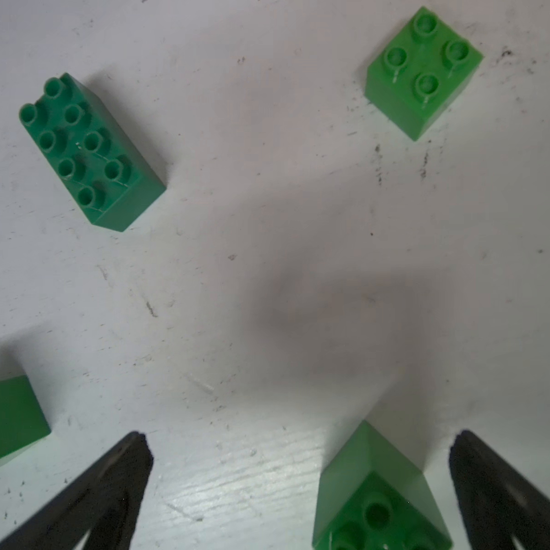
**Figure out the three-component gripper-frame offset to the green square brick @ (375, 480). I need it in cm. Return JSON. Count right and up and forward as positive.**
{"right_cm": 2.3, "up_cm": -1.2, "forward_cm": -0.2}

